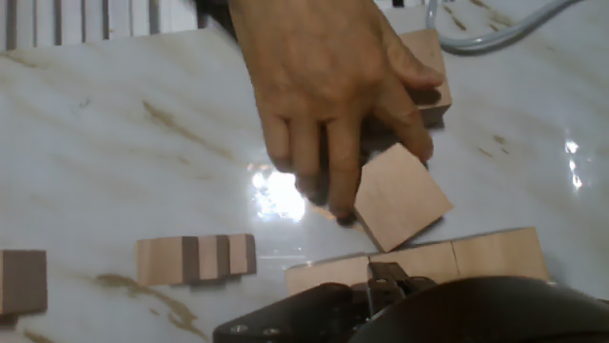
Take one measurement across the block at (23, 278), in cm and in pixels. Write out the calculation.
Physical size ~ 4.7 cm
Opposite edges: (23, 251), (23, 312)
Size in pixels = 312 - 251 = 61 px
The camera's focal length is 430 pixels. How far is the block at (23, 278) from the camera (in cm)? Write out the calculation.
Distance from the camera = focal length * physical size / size in pixels = 430 * 4.7 / 61 = 33.1 cm
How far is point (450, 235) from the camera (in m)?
0.357
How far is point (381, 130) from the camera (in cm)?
35.8
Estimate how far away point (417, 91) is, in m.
0.318
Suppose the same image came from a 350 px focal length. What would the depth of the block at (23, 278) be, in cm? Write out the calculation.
Distance from the camera = focal length * physical size / size in pixels = 350 * 4.7 / 61 = 27.0 cm
